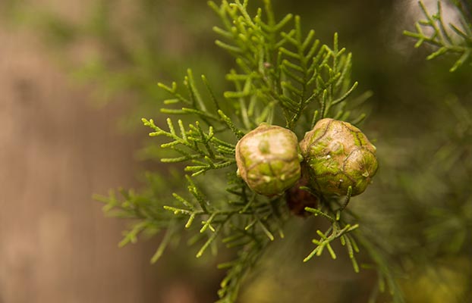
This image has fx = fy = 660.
the green cone near (338, 157) how wide
Answer in inches. Round it. Write numbers in words.
one inch
Depth to the green cone near (338, 157), please. Answer in inches. Round it. Write numbers in words.
ten inches
